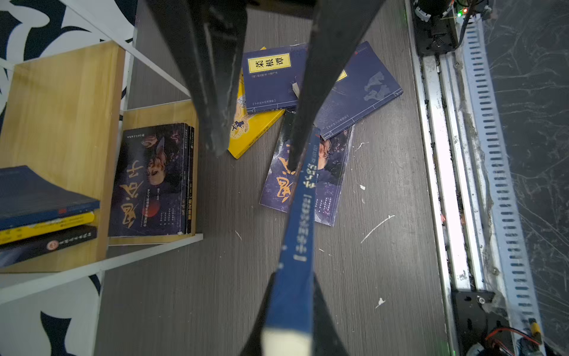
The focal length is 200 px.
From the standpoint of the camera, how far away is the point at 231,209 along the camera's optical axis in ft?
1.414

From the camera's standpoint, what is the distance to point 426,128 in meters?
0.383

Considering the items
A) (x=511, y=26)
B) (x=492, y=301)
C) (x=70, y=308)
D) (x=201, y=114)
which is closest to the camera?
(x=201, y=114)

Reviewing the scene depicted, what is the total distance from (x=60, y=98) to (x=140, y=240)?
0.870 ft

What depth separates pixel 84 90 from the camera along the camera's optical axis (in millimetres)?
279

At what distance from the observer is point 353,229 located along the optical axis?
0.378 m

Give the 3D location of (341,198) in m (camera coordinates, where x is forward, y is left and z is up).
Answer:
(0.392, -0.097, -0.052)

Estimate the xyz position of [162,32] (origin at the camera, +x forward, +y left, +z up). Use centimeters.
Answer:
(7.6, 5.0, 4.9)

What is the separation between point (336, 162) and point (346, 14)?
340 millimetres

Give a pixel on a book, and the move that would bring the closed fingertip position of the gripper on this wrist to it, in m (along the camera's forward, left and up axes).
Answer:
[301, 215], offset (-0.029, -0.004, 0.037)

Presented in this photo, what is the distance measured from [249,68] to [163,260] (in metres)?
0.439

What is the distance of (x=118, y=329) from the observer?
0.434 meters

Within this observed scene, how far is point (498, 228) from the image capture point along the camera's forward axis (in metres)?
0.334

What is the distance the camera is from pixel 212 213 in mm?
437

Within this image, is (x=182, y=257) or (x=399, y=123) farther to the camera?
(x=182, y=257)

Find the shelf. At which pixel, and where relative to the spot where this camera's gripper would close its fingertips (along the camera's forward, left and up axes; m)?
(61, 107), offset (0.187, 0.325, 0.133)

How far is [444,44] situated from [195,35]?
498mm

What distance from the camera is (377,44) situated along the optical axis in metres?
0.430

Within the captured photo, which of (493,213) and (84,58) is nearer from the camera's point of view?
(84,58)
